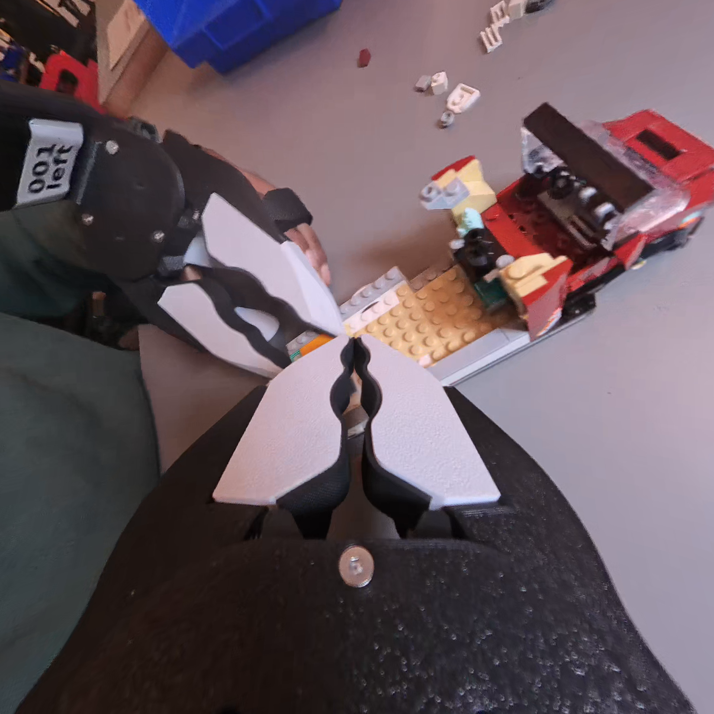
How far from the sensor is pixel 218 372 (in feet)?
0.829

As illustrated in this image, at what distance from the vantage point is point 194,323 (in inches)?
6.73

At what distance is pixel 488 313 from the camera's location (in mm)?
133

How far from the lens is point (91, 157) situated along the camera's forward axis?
145mm

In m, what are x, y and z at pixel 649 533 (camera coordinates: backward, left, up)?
(-0.109, -0.106, -0.064)

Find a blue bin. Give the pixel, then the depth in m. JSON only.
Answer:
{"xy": [231, 27], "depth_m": 0.292}

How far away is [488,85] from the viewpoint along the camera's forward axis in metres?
0.180

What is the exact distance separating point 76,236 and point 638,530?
1.370 ft

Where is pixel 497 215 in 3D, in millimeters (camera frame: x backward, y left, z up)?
(-114, -53, 54)

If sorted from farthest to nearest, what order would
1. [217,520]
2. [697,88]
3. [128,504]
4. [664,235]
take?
[128,504], [697,88], [664,235], [217,520]

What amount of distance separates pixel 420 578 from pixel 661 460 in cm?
12.0

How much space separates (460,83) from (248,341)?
20.9cm

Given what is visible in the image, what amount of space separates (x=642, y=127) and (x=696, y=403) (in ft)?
0.322

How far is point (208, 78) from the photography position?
38.6cm

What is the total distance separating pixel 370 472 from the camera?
0.073 m

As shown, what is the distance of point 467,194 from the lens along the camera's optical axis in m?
0.110

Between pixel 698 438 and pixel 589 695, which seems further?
pixel 698 438

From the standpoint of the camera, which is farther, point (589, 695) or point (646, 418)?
point (646, 418)
